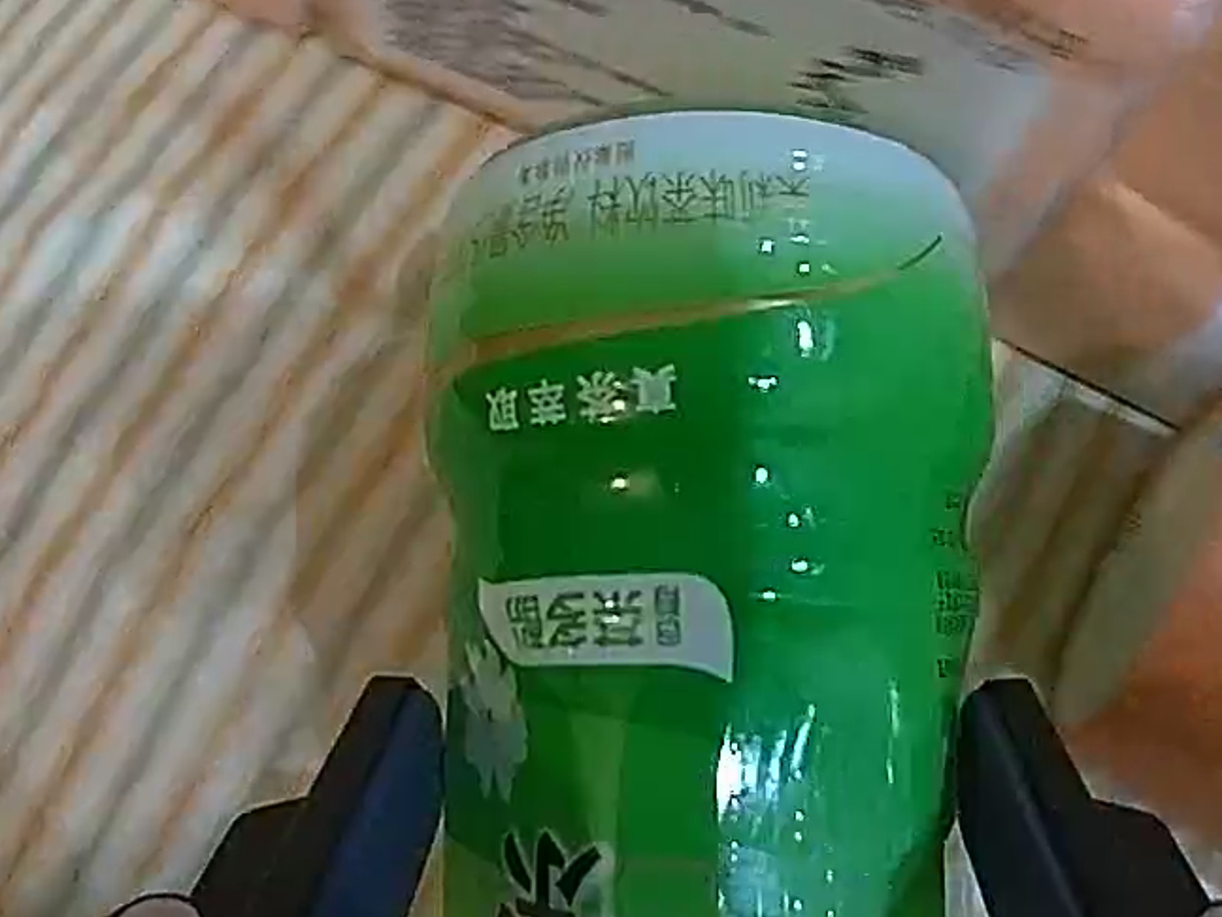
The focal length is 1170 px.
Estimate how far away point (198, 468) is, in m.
0.16
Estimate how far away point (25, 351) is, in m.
0.17
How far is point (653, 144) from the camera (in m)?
0.11
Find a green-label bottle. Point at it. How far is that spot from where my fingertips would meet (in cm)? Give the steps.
Where the fingertips would meet: pixel (703, 724), depth ≈ 12.9 cm
Green-label bottle: pixel (713, 357), depth ≈ 10.6 cm
Ahead = object depth - fingertip depth = 10.6 - 12.9 = -2.3 cm
Right of the fingertips ≈ 0.1 cm
Down from the fingertips ≈ -4.1 cm
Straight-line distance = sqrt(ahead^2 + right^2 + down^2) = sqrt((-2.3)^2 + 0.1^2 + (-4.1)^2) = 4.7 cm
